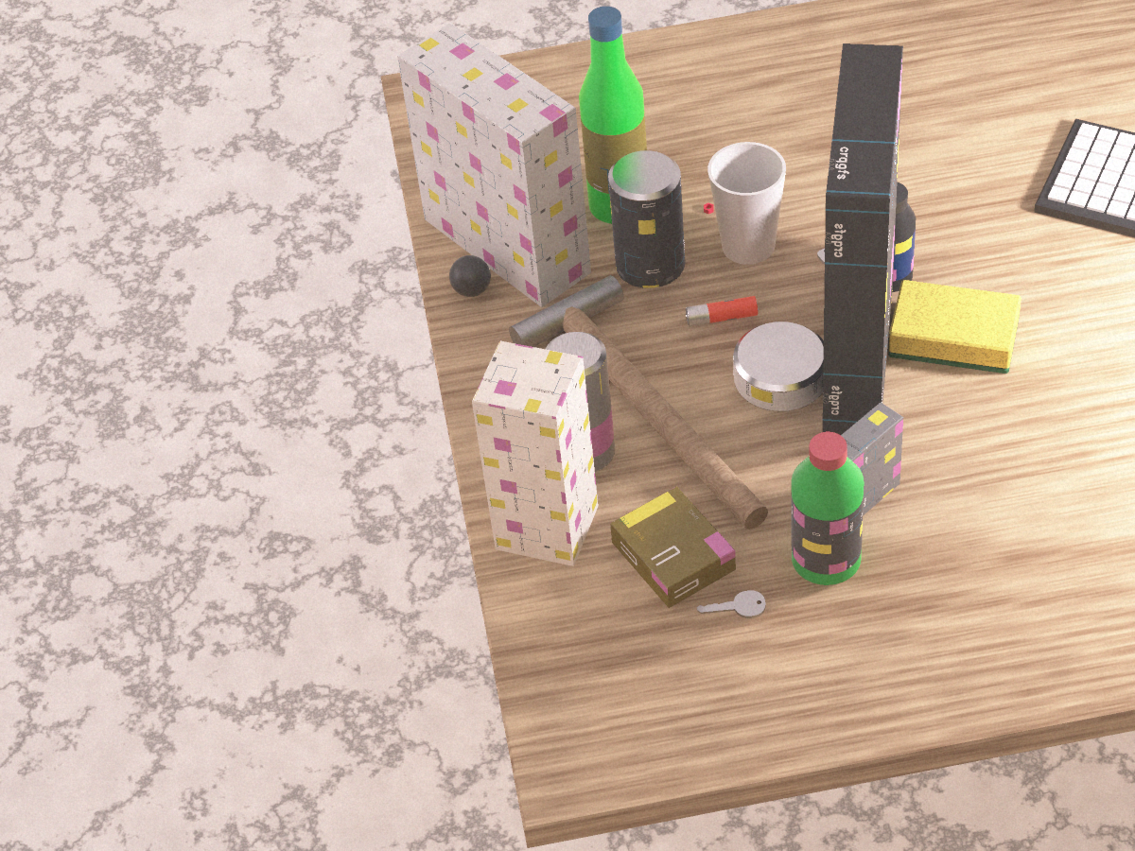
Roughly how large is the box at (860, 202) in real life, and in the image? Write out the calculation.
True span ≈ 32.9 cm
Opposite edges: (850, 425), (868, 44)
Apparent span = √((868 − 850)² + (425 − 44)²) = 381 px
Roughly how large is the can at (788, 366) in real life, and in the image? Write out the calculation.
True span ≈ 7.9 cm
Opposite edges: (733, 366), (822, 366)
Apparent span = 822 − 733 = 89 px
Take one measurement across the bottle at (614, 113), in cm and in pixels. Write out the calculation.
True span ≈ 5.8 cm
Opposite edges: (581, 117), (643, 111)
Apparent span = √((643 − 581)² + (117 − 111)²) = 62 px
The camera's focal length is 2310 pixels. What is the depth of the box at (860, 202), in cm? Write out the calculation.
Distance from the camera = focal length × true span / apparent span = 2310 × 32.9 / 381 = 199.5 cm
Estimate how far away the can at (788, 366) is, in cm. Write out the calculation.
Distance from the camera = focal length × true span / apparent span = 2310 × 7.9 / 89 = 205.0 cm
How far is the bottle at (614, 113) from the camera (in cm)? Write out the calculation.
Distance from the camera = focal length × true span / apparent span = 2310 × 5.8 / 62 = 216.1 cm
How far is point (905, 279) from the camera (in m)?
2.140
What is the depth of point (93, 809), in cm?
265.6
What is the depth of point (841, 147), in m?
1.846
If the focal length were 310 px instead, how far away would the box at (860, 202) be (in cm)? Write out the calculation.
Distance from the camera = focal length × true span / apparent span = 310 × 32.9 / 381 = 26.8 cm
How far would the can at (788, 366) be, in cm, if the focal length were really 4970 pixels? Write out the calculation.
Distance from the camera = focal length × true span / apparent span = 4970 × 7.9 / 89 = 441.2 cm
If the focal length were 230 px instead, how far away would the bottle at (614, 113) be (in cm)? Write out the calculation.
Distance from the camera = focal length × true span / apparent span = 230 × 5.8 / 62 = 21.5 cm
